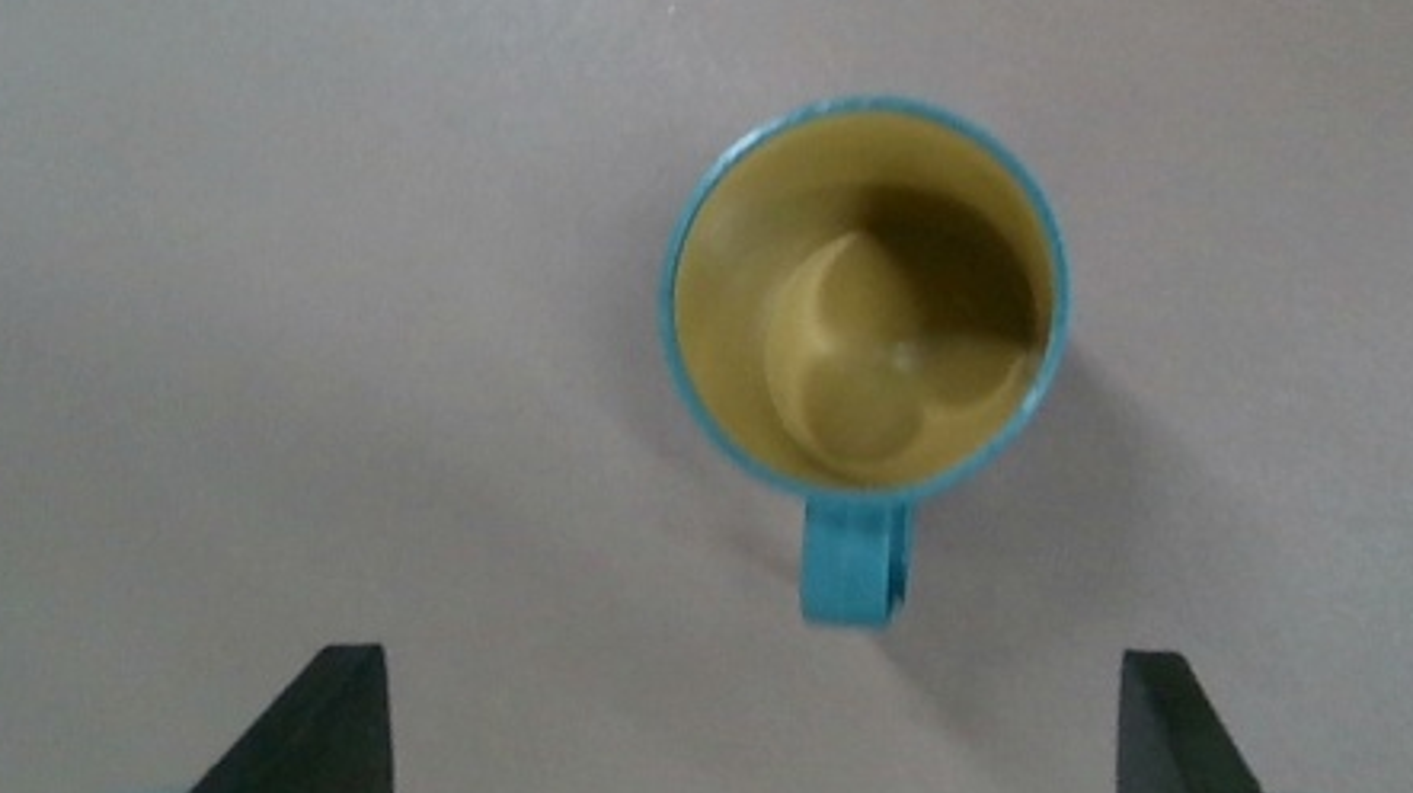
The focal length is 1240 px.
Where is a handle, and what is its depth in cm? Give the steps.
Location: (861, 535)
Endpoints: (858, 500), (858, 625)
Size in pixels = 625 - 500 = 125 px
Actual size ≈ 2.6 cm
Depth = focal length · actual size / size in pixels = 1240 · 2.6 / 125 = 25.8 cm
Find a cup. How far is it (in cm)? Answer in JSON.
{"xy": [867, 279], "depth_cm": 34.5}
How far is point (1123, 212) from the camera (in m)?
0.343
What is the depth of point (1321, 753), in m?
0.306
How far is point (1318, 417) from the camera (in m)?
0.324
